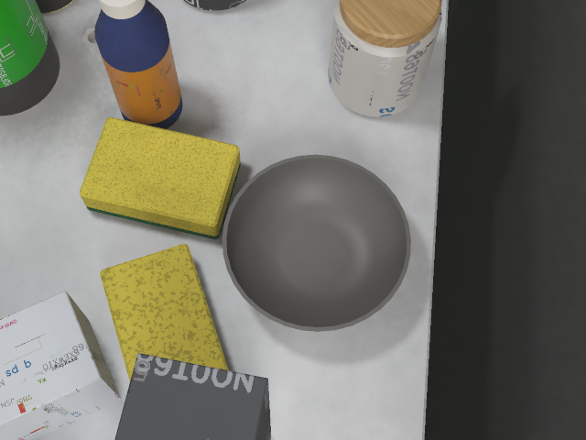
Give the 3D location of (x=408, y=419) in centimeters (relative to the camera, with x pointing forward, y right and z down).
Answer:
(59.0, 8.2, 14.0)

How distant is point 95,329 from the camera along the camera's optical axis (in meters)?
0.61

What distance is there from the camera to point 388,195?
0.61 meters

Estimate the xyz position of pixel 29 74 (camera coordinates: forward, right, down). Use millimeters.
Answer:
(646, -203, -112)

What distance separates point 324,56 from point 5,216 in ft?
0.94

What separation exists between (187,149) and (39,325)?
176 mm

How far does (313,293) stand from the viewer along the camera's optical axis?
619 millimetres

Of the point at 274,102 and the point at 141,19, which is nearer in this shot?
the point at 141,19

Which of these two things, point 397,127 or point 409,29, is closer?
point 409,29

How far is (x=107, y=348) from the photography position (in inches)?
23.83

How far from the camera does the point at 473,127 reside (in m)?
0.94

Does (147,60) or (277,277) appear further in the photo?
(277,277)

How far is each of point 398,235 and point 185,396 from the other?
0.26 meters

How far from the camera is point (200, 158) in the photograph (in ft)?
2.07

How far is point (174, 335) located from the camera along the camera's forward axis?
585 mm

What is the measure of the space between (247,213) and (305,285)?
0.226ft

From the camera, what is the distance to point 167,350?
58.1 centimetres
